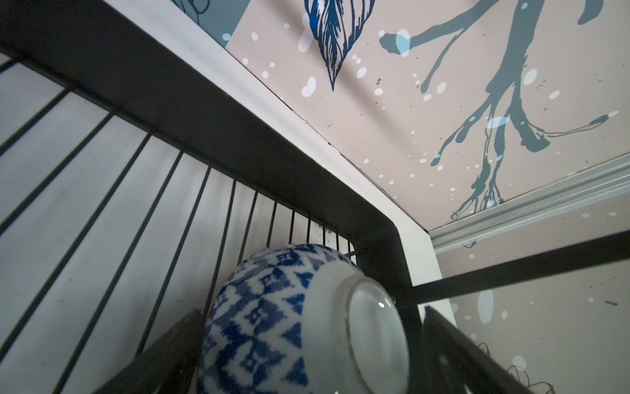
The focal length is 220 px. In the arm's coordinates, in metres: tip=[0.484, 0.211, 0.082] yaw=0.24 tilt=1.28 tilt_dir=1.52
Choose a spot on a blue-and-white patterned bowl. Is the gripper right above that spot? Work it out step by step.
Blue-and-white patterned bowl: pixel (273, 328)
Going straight down, the gripper lands at: (314, 320)
Gap right in the image ≈ -0.016 m
Gap up in the image ≈ -0.004 m
Image right, in the arm's axes = (cos(yaw), sin(yaw)) = (cos(0.24), sin(0.24)) = (0.971, 0.238)
Image up, in the arm's axes = (-sin(yaw), cos(yaw)) = (-0.238, 0.971)
Move = gap right × image right + gap up × image up = -0.016 × (0.971, 0.238) + (-0.004) × (-0.238, 0.971) = (-0.015, -0.008) m
New position = tip + move = (0.484, 0.211) + (-0.015, -0.008) = (0.469, 0.203) m
Length of the move = √((-0.015)² + (-0.008)²) = 0.017 m
Lined up (within 0.02 m)? 0.017 < 0.02, so yes
